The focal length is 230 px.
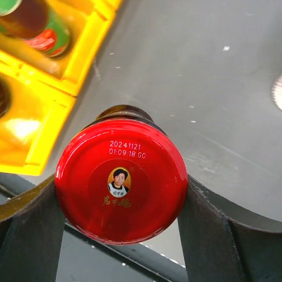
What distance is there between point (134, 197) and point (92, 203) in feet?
0.070

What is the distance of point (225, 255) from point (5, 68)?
0.283 meters

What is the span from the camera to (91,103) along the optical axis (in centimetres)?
33.0

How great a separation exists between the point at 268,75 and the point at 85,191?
306mm

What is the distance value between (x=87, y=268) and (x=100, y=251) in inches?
1.35

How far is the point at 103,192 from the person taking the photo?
0.112 metres

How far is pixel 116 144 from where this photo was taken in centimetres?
10.8

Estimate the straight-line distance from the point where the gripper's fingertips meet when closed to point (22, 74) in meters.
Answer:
0.188

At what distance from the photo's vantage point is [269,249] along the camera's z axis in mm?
51

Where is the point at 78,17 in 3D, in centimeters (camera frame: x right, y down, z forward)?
(-8.8, -17.3, 31.8)

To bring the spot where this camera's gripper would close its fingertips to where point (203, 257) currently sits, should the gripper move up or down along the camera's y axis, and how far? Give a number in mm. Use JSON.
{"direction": "down", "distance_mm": 23}

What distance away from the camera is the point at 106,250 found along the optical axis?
1.131 feet

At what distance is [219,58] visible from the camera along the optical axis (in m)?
0.317

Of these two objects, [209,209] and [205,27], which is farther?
[205,27]

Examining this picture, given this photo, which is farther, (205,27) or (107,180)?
(205,27)

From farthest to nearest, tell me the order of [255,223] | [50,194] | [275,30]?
[275,30]
[50,194]
[255,223]

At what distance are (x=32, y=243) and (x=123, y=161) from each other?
0.166 ft

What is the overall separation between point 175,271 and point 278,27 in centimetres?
37.1

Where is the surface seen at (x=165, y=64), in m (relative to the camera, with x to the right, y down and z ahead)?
(0.034, -0.106, 0.321)

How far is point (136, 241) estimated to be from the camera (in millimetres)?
118

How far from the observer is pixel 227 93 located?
0.320 m

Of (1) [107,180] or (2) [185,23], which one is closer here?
(1) [107,180]

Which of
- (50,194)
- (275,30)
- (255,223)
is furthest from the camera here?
(275,30)

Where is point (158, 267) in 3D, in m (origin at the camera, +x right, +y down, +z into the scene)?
(0.026, 0.192, 0.347)

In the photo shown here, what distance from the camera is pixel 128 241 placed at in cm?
11.8

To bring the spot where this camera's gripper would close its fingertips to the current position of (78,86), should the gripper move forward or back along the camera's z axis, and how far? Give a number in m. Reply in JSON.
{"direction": "forward", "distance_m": 0.149}

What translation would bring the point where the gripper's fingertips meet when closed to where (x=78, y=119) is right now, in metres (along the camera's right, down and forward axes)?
(-0.079, -0.053, 0.184)
